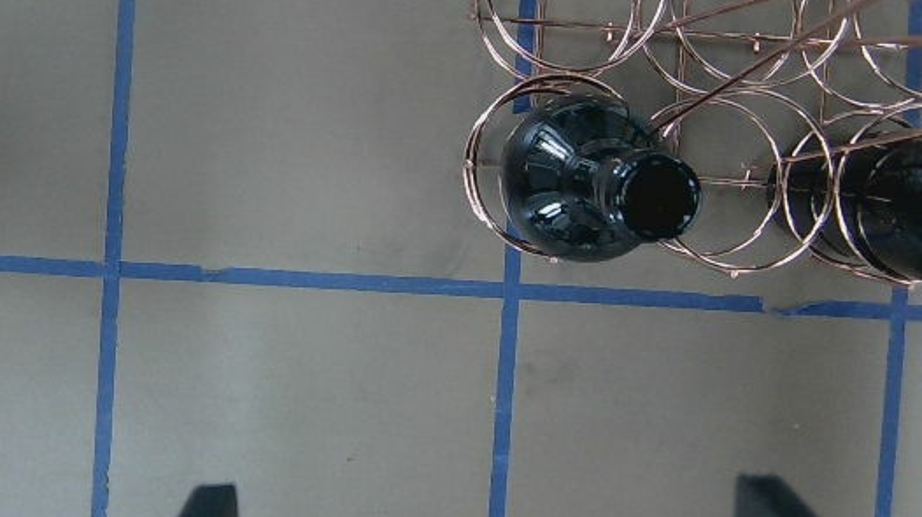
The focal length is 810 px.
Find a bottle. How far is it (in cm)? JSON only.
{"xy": [595, 190], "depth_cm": 26.6}
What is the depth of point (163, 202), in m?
0.493
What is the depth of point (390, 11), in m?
0.489
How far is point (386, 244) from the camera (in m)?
0.493
